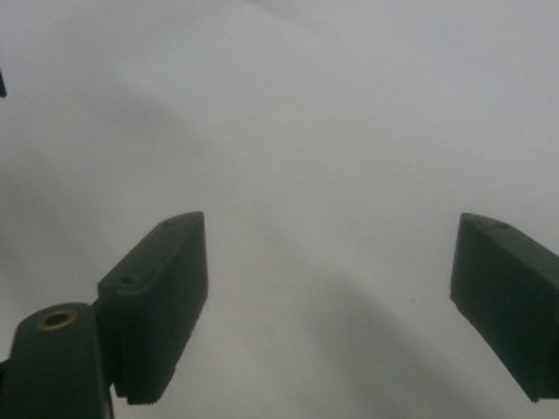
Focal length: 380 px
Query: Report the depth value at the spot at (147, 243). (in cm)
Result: 8 cm.
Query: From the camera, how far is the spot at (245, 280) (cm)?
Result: 15 cm.
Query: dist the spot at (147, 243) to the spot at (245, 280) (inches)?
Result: 3 in.
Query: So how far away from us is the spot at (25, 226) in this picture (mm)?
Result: 185 mm.
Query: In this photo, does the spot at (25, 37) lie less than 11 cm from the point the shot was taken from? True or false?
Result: False.
